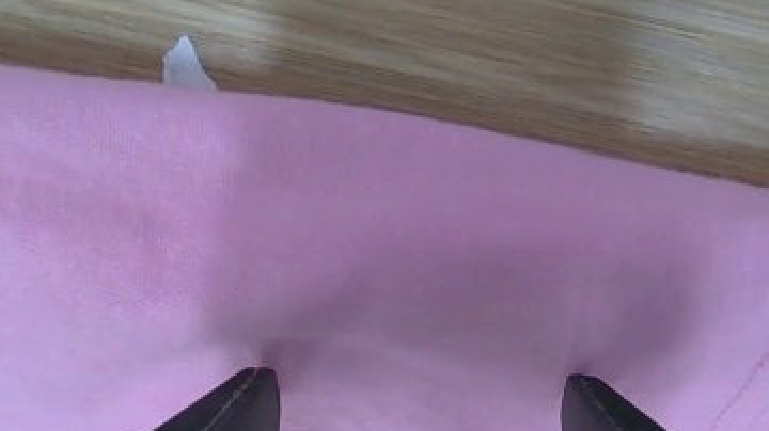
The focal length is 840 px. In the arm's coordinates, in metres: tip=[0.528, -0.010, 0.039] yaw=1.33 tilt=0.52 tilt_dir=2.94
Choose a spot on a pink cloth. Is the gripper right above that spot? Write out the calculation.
Pink cloth: at (7, 265)
Where the gripper would land: (416, 363)
Offset right in the image ≈ -0.075 m
Offset up in the image ≈ 0.019 m
Image right, in the arm's axes = (cos(yaw), sin(yaw)) = (cos(1.33), sin(1.33)) = (0.238, 0.971)
Image up, in the arm's axes = (-sin(yaw), cos(yaw)) = (-0.971, 0.238)
Move = offset right × image right + offset up × image up = -0.075 × (0.238, 0.971) + 0.019 × (-0.971, 0.238) = (-0.036, -0.068) m
Goal = tip + move = (0.528, -0.010) + (-0.036, -0.068) = (0.492, -0.078) m
Length of the move = √((-0.036)² + (-0.068)²) = 0.077 m
Lined up (within 0.02 m)? 0.077 ≥ 0.02, so no
